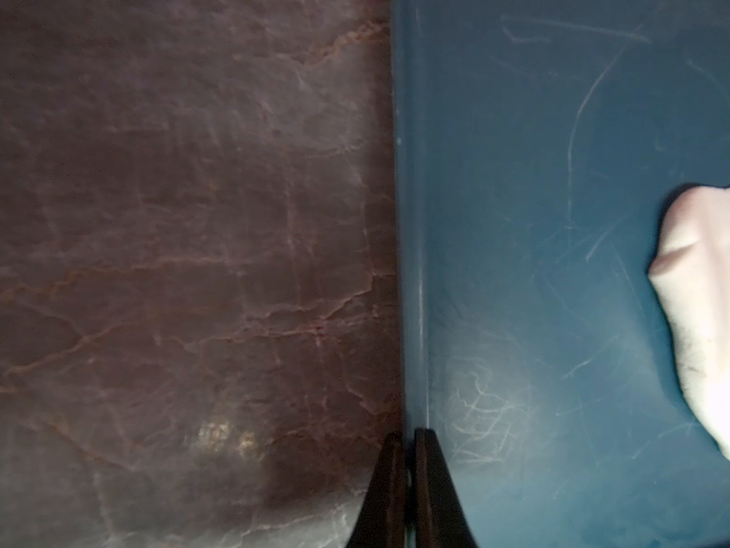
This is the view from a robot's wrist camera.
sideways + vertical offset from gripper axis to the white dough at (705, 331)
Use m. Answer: Right: 0.101 meters, up: 0.024 meters
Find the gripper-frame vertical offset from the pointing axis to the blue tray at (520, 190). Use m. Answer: Up: 0.066 meters
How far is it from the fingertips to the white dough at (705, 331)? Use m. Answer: 0.106 meters
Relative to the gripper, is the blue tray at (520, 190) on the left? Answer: No
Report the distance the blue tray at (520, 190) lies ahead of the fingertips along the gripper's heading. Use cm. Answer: 3.2 centimeters
